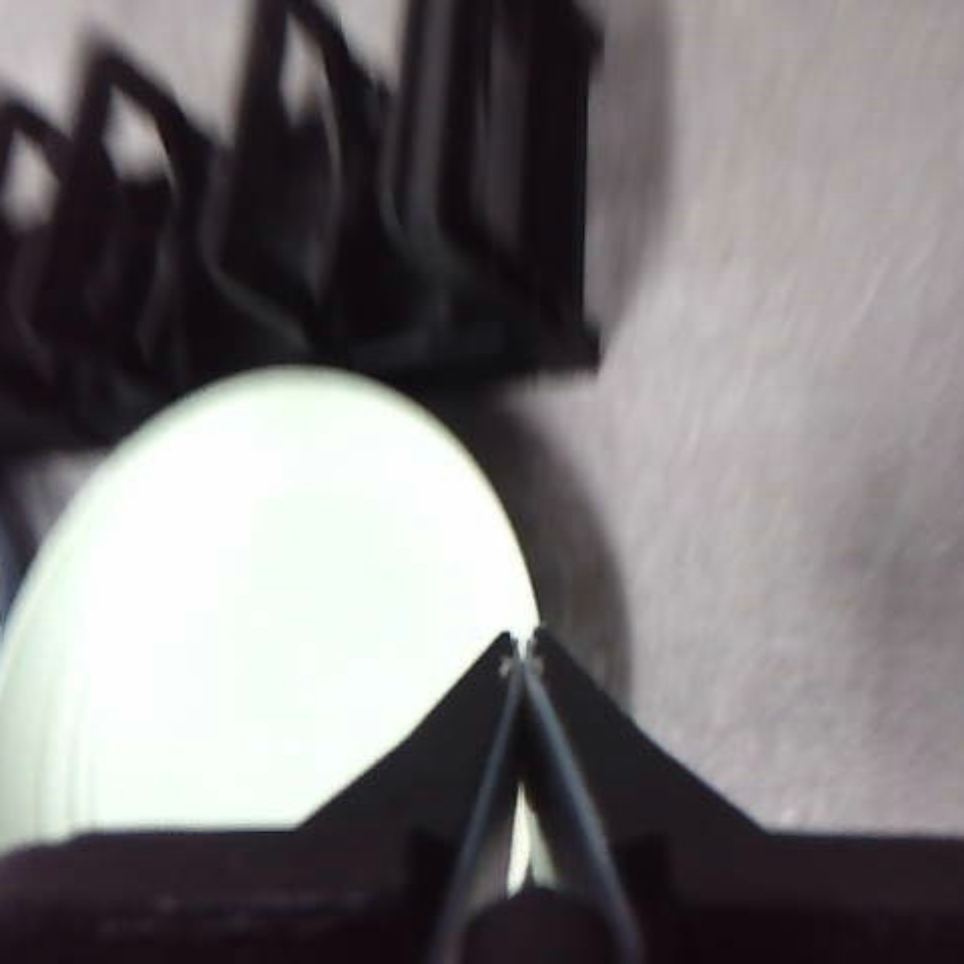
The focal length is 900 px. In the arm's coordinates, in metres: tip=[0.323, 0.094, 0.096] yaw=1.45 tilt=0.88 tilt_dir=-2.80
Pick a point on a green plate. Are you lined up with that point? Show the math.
Green plate: at (248, 603)
Where the gripper would land if it went straight down: (708, 728)
Gap right in the image ≈ -0.141 m
Gap up in the image ≈ 0.043 m
Image right, in the arm's axes = (cos(yaw), sin(yaw)) = (cos(1.45), sin(1.45)) = (0.121, 0.993)
Image up, in the arm's axes = (-sin(yaw), cos(yaw)) = (-0.993, 0.121)
Move = gap right × image right + gap up × image up = -0.141 × (0.121, 0.993) + 0.043 × (-0.993, 0.121) = (-0.060, -0.135) m
Target = tip + move = (0.323, 0.094) + (-0.060, -0.135) = (0.263, -0.041) m
Distance to move = √((-0.060)² + (-0.135)²) = 0.148 m
Lined up (within 0.02 m)? 0.148 ≥ 0.02, so no
